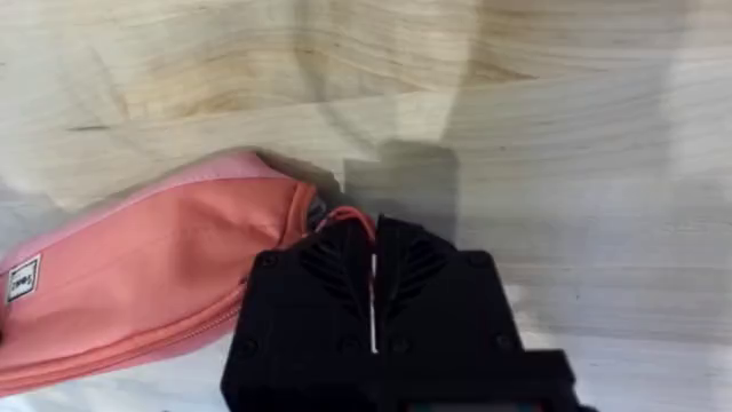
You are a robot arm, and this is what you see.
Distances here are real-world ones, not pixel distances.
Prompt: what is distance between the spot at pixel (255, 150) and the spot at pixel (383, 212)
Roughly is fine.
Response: 7 cm

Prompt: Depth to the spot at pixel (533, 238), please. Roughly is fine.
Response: 20 cm

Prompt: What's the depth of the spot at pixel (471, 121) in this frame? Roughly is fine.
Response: 18 cm

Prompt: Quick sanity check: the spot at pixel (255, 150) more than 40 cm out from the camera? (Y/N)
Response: N

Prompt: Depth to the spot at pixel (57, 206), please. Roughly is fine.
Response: 28 cm

